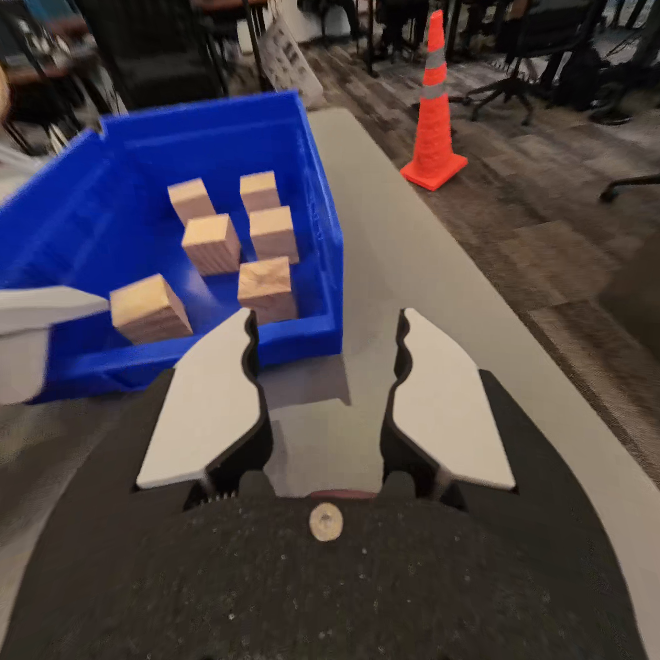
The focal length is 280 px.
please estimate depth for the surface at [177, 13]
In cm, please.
128.3 cm
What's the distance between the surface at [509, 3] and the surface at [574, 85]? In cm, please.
78.7 cm
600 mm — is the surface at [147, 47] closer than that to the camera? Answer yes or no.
no
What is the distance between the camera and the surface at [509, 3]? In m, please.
2.082 m
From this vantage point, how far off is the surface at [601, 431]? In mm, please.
161 mm
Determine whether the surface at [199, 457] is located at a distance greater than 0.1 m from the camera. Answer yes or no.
no
